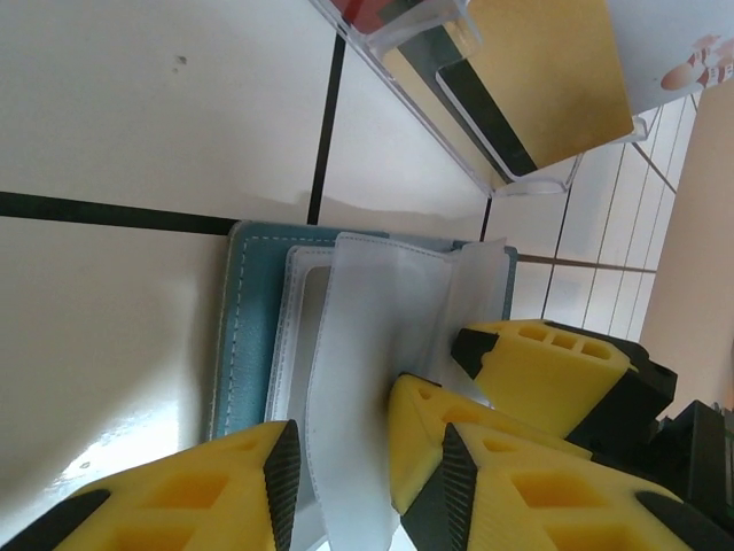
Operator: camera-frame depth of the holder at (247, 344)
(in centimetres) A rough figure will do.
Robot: 11
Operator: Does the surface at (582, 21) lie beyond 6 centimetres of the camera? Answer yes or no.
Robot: yes
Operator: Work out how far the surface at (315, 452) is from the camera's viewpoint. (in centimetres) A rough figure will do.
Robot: 12
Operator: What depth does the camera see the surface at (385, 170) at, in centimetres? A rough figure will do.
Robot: 14
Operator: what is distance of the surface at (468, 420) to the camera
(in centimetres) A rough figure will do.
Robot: 13
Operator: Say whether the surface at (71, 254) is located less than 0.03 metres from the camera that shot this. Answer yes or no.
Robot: no
